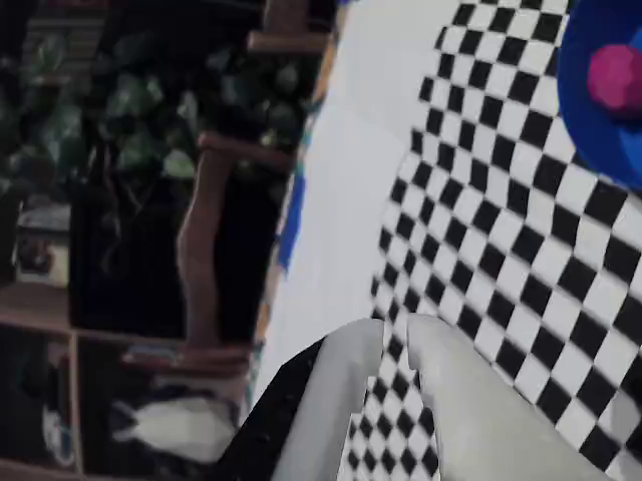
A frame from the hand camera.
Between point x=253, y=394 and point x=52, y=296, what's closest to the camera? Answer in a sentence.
From the camera's viewpoint, the closer of point x=253, y=394 and point x=52, y=296 is point x=253, y=394.
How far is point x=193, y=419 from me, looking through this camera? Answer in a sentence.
Measured from the camera, point x=193, y=419 is 1403 mm away.
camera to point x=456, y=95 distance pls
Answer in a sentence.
Point x=456, y=95 is at a depth of 342 mm.
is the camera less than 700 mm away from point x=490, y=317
yes
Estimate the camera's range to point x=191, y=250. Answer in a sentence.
The camera is separated from point x=191, y=250 by 838 mm.
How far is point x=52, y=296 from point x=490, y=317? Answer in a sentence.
Between point x=52, y=296 and point x=490, y=317, the distance is 1570 mm.
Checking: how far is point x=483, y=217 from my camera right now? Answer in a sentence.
Relative to the camera, point x=483, y=217 sits at a depth of 313 mm.
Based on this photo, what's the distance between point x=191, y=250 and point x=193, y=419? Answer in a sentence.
Measured in 3D, the distance from point x=191, y=250 to point x=193, y=419 is 776 mm.
